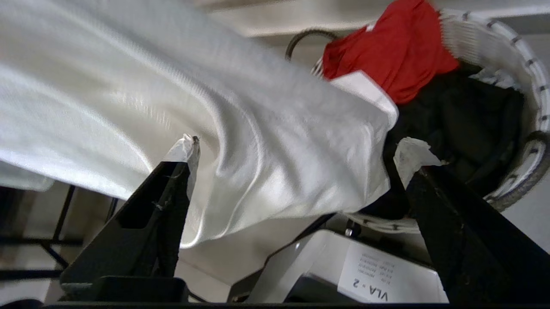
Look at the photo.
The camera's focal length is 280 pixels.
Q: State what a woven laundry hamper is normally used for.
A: Holding clothes for washing
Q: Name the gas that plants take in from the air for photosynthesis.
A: Carbon dioxide
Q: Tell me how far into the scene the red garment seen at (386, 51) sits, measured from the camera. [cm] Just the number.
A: 41.8
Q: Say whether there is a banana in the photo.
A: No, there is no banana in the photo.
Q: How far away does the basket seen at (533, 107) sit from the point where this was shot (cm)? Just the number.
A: 32.9
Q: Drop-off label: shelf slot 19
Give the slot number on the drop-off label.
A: The drop-off label says slot 19.
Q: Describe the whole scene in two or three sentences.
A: A large piece of white cloth stretches across the view, with the two dark jaws of a gripper reaching in from the bottom. At the upper right, a round woven container holds red and black fabric. A pale device with a printed label sits near the bottom.
